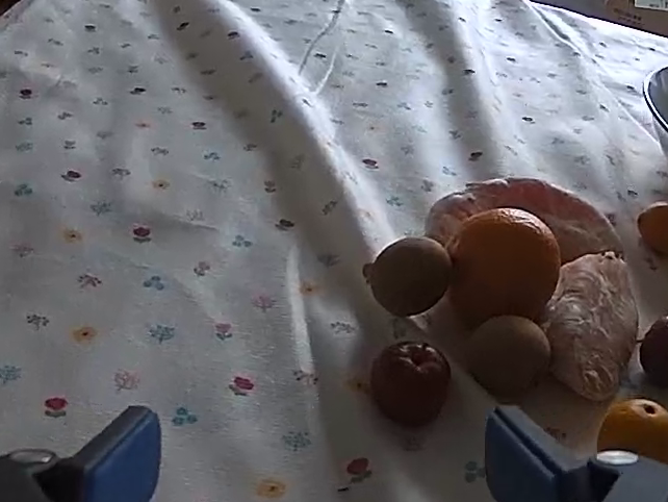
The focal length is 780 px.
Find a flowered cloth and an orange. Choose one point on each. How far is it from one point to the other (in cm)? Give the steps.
Flowered cloth: at (147, 197), depth ≈ 29.8 cm
Orange: at (505, 253), depth ≈ 25.1 cm
Gap in the image plane ≈ 13.1 cm
Depth gap = 29.8 - 25.1 = 4.7 cm
Total distance = sqrt(gap in the image plane^2 + depth gap^2) = sqrt(13.1^2 + 4.7^2) = 13.9 cm
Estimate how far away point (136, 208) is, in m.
0.291
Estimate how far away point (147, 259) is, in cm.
27.1
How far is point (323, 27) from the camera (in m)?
0.485
